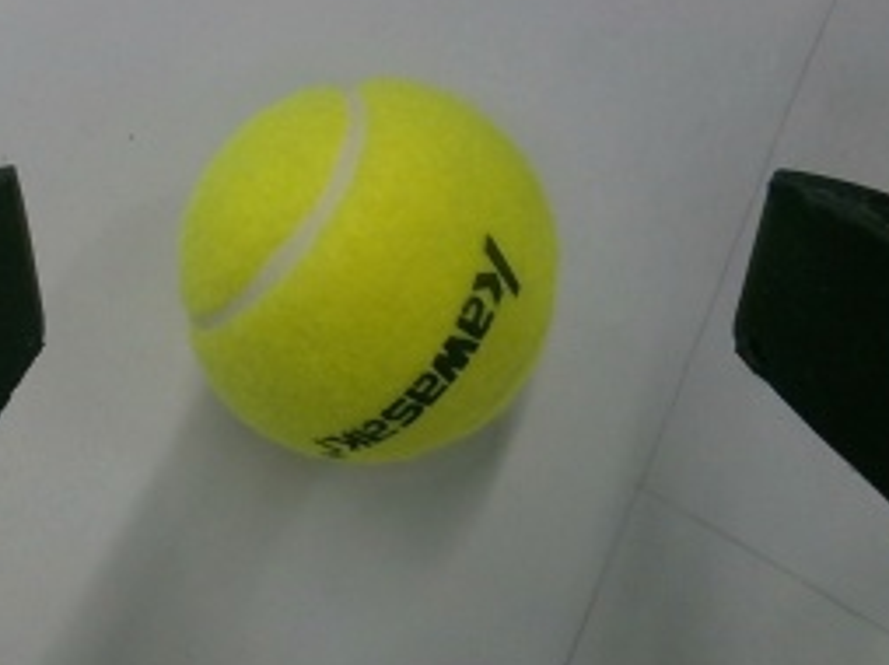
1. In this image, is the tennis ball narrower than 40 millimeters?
No
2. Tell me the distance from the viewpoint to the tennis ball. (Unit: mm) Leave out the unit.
105
